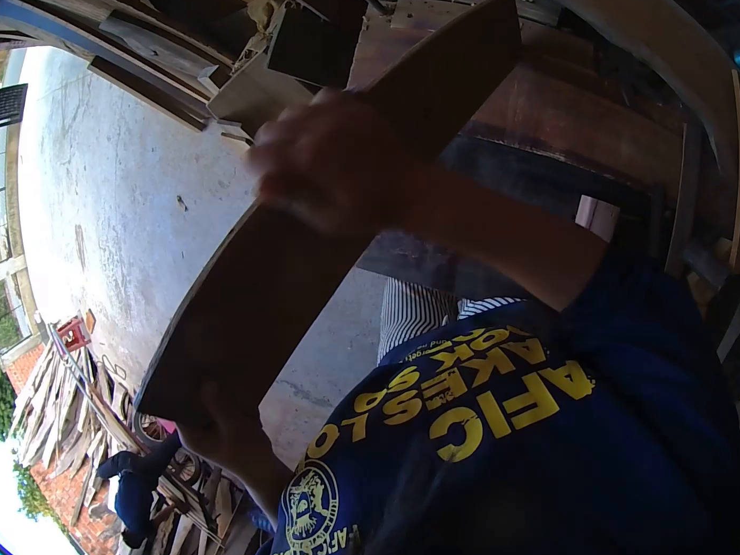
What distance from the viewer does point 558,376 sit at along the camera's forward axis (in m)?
0.200

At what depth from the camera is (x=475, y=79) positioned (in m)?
0.315

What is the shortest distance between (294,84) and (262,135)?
2.255ft

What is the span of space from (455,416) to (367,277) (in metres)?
1.268

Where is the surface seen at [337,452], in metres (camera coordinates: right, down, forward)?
(-0.029, 0.140, 0.236)

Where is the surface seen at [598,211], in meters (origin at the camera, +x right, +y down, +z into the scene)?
(0.338, -0.104, 0.396)

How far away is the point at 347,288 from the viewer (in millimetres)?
1529

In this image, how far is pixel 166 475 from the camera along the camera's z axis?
5.966 feet

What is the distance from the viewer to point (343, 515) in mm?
188

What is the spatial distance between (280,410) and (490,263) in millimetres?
2128

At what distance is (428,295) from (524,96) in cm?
44.0

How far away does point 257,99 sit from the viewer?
0.736m

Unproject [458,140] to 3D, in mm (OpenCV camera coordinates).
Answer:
(135, -219, 472)

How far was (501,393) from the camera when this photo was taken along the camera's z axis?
20.8cm

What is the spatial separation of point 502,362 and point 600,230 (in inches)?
12.86

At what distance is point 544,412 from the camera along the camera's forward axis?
0.600 feet

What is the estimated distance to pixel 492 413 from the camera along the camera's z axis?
0.198 meters
